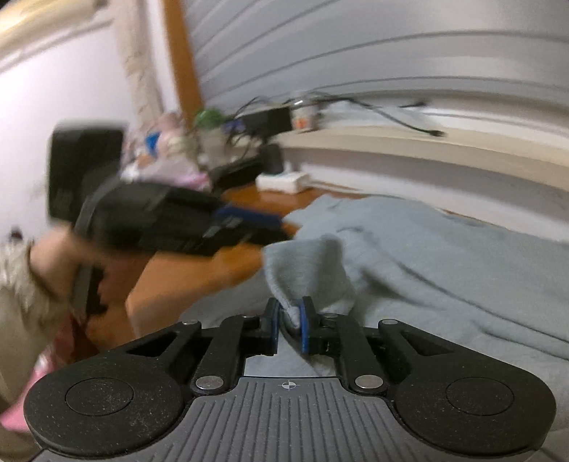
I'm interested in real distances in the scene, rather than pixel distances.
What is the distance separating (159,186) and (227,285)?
137 millimetres

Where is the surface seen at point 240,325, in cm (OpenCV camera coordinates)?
(-1.5, 3.3, 8.9)

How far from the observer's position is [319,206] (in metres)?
0.434

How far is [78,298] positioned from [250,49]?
777 mm

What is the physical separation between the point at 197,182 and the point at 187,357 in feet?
1.925

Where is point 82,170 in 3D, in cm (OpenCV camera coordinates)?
(-14.2, -4.3, 14.8)

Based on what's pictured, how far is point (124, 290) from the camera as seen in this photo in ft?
0.690

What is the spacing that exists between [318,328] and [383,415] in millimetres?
54

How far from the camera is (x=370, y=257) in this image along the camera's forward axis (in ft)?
0.850

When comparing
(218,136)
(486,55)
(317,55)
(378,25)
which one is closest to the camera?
(486,55)

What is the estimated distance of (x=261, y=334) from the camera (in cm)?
9.1

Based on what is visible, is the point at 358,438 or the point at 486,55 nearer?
the point at 358,438

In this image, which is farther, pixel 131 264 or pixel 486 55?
pixel 486 55

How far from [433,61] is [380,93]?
5.09 inches

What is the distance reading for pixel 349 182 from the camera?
512 millimetres

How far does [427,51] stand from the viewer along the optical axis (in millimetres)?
326

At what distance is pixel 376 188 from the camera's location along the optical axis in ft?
1.518

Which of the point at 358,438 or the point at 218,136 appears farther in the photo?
the point at 218,136

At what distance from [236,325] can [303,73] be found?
2.086 ft

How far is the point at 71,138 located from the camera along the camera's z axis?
0.132 m

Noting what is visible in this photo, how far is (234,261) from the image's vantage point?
352mm

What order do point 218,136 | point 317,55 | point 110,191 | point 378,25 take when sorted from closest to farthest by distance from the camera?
point 110,191 → point 378,25 → point 317,55 → point 218,136

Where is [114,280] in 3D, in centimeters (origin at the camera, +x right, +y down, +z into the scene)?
(-14.8, 4.2, 19.9)
